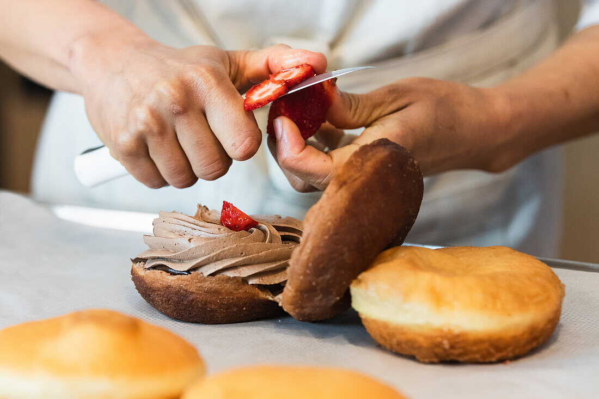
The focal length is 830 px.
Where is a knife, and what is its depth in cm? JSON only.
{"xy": [111, 170], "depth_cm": 47.3}
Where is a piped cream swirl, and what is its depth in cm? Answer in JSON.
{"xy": [221, 246], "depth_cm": 38.6}
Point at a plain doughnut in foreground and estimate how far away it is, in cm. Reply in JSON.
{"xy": [458, 302], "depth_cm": 32.0}
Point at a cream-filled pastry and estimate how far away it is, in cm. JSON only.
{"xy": [215, 266], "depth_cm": 38.0}
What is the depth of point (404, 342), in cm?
32.8
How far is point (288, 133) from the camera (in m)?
0.389
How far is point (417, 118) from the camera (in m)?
0.435
